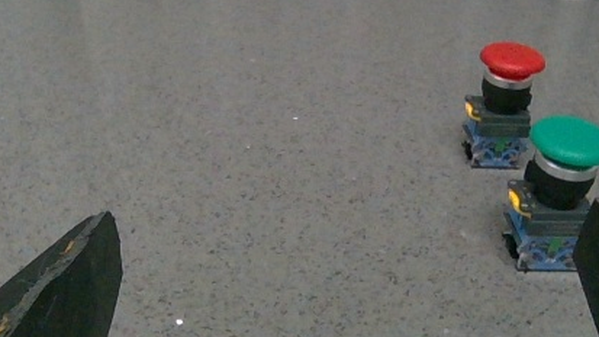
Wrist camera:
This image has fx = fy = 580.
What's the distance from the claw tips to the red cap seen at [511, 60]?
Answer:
approx. 28.0 cm
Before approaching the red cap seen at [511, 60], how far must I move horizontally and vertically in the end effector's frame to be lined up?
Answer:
right by 12.6 cm, down by 8.4 cm
